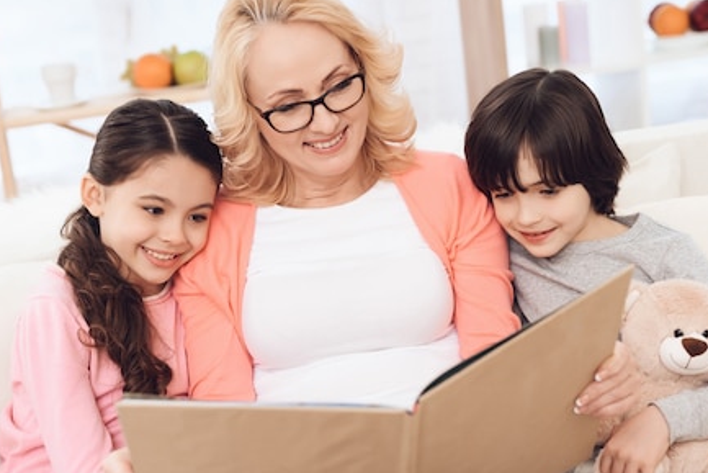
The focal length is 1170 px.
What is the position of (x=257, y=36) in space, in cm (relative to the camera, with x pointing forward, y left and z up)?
(160, 13, 27)

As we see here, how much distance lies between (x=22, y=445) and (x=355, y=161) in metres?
0.61

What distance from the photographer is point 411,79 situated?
3.80 metres

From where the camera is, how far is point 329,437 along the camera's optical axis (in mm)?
1155

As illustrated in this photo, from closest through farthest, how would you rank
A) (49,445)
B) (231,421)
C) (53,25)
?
(231,421)
(49,445)
(53,25)

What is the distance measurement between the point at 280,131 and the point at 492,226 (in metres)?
0.34

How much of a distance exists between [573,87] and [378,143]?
292 millimetres

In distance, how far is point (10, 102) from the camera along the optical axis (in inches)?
143

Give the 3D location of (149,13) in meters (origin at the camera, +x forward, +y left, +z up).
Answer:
(3.58, 0.62, 0.67)

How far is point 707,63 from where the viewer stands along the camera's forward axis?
14.3 ft

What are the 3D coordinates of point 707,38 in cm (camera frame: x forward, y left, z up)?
(358, -107, 60)

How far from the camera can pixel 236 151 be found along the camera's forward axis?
1662mm

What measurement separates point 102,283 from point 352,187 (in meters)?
0.39

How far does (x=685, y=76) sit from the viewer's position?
4252 mm

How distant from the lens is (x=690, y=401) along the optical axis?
152 centimetres

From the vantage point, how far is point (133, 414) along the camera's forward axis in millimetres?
1121

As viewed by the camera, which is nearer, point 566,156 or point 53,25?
point 566,156

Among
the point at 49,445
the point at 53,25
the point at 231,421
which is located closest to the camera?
the point at 231,421

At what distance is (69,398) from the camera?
1.50 m

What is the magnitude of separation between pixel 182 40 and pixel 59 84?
1.98 feet

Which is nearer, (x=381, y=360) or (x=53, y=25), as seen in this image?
(x=381, y=360)

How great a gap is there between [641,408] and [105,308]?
0.72 meters

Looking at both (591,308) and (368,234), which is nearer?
(591,308)
